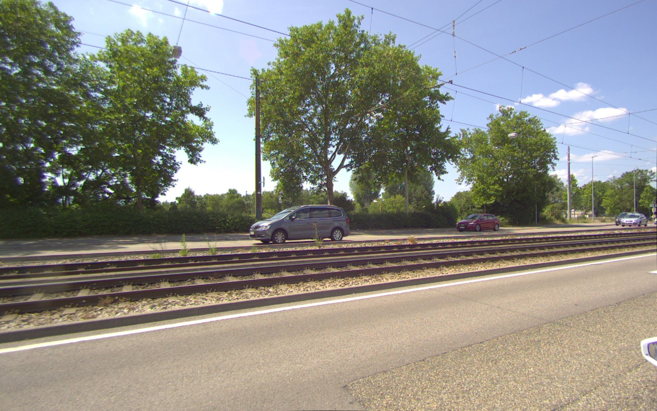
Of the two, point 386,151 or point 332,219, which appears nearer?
point 332,219

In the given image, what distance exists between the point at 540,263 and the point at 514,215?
39.6 m

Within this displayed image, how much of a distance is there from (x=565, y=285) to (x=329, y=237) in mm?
11183

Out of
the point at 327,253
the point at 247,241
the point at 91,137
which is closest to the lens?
the point at 327,253

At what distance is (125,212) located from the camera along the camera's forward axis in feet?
69.6

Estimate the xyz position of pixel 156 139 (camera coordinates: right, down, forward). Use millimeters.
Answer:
(-12644, -4791, 24404)

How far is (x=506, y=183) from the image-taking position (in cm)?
4246

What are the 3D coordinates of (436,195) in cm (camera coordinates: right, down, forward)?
(1157, -134, 3716)

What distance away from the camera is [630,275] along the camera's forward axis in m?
7.70

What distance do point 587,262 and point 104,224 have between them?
912 inches

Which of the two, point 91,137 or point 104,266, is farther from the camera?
point 91,137

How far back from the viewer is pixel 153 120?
2402 centimetres

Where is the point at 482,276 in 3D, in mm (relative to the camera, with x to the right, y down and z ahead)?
(3321, 1449, 7368)

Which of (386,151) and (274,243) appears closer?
(274,243)

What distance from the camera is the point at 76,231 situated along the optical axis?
63.1 feet

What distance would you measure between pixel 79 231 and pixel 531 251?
22.7 meters

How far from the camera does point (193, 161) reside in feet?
74.0

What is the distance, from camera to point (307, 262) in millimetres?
8932

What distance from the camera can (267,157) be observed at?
33324mm

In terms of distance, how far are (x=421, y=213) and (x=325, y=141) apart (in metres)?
13.7

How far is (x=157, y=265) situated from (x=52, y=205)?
16622 mm

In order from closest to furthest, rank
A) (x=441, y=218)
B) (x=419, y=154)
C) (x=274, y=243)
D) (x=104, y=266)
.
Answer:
(x=104, y=266)
(x=274, y=243)
(x=419, y=154)
(x=441, y=218)

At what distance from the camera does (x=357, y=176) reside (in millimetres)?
33082
